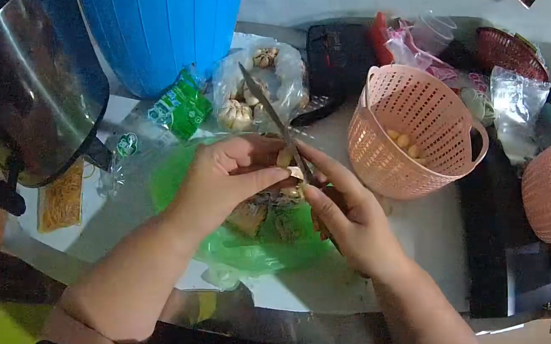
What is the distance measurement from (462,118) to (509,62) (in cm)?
17.9

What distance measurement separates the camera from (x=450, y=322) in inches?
7.83

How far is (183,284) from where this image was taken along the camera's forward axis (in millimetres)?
294

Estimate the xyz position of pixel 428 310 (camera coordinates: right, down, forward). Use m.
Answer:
(0.155, 0.141, 0.204)

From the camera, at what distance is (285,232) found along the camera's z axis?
315mm

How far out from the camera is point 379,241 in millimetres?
220

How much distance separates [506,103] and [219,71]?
1.537 feet

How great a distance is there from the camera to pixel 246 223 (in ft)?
0.994

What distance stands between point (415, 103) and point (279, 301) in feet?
1.190

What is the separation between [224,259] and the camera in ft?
0.931

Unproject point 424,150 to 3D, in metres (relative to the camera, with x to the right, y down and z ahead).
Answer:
(0.253, -0.043, 0.391)

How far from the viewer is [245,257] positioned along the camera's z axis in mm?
279

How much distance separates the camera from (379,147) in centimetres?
27.9

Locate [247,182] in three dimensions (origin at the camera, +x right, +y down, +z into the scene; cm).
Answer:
(-2.5, 1.0, 23.6)

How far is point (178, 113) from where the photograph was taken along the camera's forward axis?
14.44 inches
